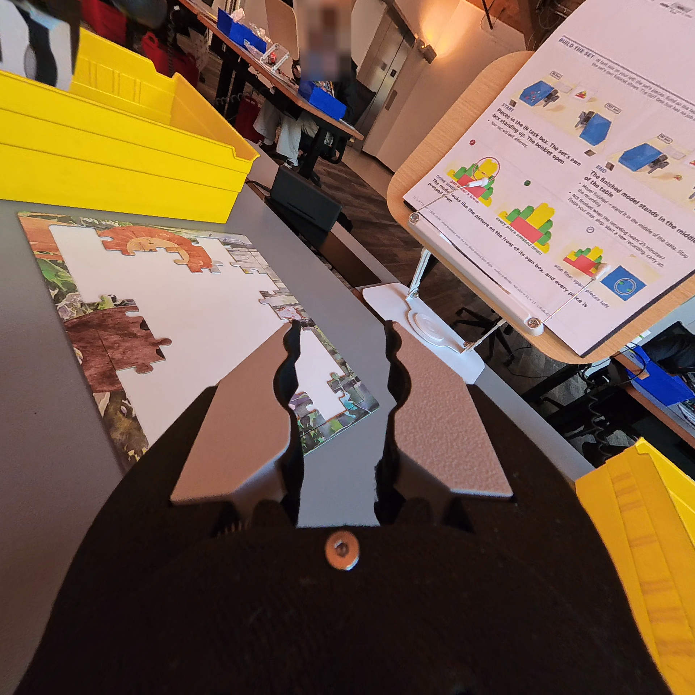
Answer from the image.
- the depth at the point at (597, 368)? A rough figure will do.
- ~2025 mm
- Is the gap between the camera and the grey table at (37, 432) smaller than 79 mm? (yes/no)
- no
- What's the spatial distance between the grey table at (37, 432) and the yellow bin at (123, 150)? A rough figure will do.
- ~252 mm
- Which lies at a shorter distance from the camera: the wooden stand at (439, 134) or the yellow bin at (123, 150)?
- the yellow bin
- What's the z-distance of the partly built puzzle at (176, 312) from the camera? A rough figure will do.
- ~260 mm
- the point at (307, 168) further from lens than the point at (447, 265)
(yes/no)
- yes
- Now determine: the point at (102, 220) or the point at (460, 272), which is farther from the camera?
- the point at (460, 272)
